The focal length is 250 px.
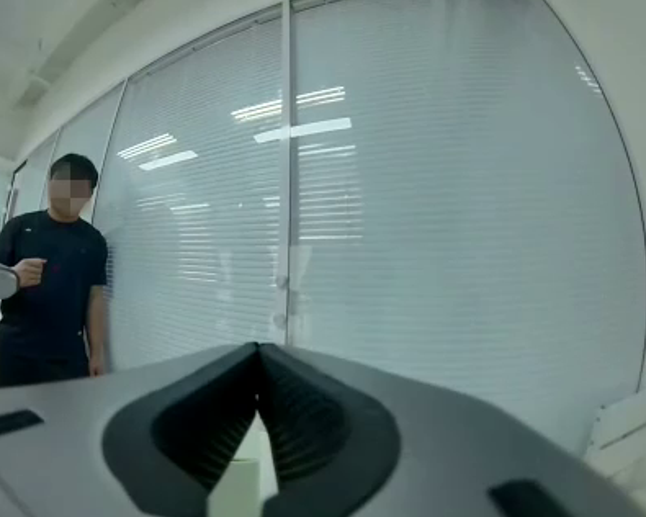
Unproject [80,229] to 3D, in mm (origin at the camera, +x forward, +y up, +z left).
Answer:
(729, 88, 1013)

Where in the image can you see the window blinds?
(440,197)

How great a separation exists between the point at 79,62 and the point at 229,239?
3162 mm

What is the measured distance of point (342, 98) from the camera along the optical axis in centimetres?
69.2

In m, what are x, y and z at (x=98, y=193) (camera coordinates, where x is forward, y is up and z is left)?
(0.942, 0.316, 1.182)

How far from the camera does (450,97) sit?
2.045ft

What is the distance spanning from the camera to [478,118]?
23.83 inches

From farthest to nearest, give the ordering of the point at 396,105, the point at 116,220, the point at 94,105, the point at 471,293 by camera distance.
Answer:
the point at 94,105
the point at 116,220
the point at 396,105
the point at 471,293

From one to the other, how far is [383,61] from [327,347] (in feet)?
2.91

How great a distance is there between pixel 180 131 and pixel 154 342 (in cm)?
87.4

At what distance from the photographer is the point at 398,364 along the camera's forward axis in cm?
61.0

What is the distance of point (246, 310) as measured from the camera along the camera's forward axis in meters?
0.70

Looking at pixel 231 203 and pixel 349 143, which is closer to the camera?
pixel 349 143

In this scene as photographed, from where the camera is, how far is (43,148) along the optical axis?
1.31 metres

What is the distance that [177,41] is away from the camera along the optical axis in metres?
0.92

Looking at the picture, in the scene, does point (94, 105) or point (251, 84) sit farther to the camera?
point (94, 105)

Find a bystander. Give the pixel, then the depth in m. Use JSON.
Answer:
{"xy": [54, 275], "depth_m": 0.598}

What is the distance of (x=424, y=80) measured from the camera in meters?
0.64

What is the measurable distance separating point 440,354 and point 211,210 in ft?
2.58
